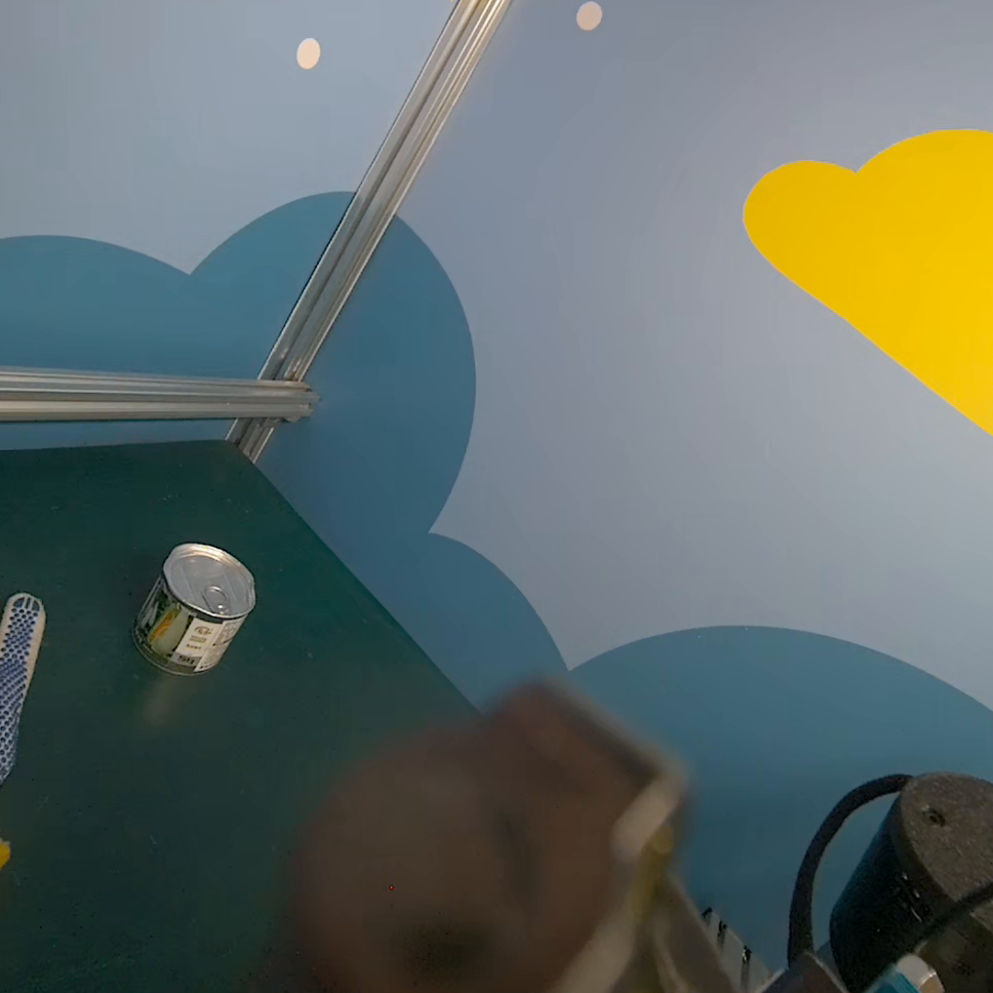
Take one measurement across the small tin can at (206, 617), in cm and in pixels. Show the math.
Physical size ~ 6.5 cm
Edges: (152, 590), (236, 632)
Apparent size = sqrt((236 - 152)**2 + (632 - 590)**2) = 94 px
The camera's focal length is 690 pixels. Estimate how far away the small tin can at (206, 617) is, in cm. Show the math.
Distance from the camera = focal length * physical size / apparent size = 690 * 6.5 / 94 = 47.7 cm
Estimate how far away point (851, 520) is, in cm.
59.7
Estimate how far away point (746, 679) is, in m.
0.640
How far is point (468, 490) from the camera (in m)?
0.743
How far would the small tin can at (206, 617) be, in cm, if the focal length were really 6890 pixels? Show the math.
Distance from the camera = focal length * physical size / apparent size = 6890 * 6.5 / 94 = 476.4 cm
